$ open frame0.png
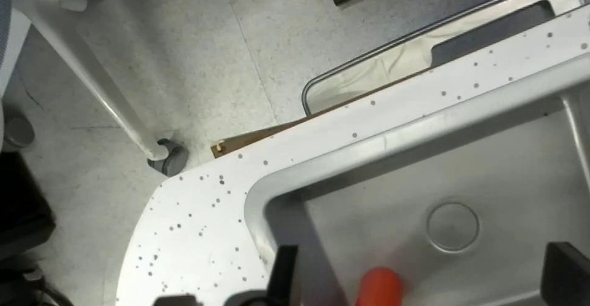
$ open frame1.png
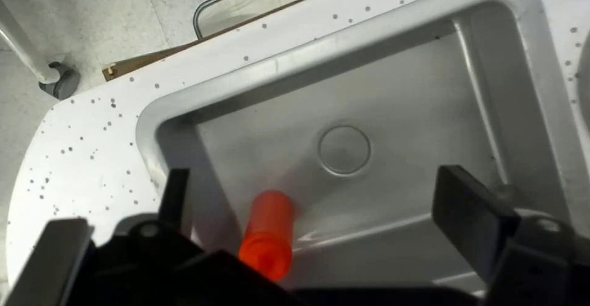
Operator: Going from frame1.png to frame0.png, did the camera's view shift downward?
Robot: No.
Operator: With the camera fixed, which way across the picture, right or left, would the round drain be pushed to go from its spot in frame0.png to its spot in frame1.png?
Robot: Left.
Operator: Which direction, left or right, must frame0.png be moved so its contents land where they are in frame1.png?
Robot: Left.
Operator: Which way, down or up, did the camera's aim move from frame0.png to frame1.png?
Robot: Down.
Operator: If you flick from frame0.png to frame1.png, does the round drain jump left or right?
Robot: Left.
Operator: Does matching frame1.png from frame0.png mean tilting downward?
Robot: Yes.
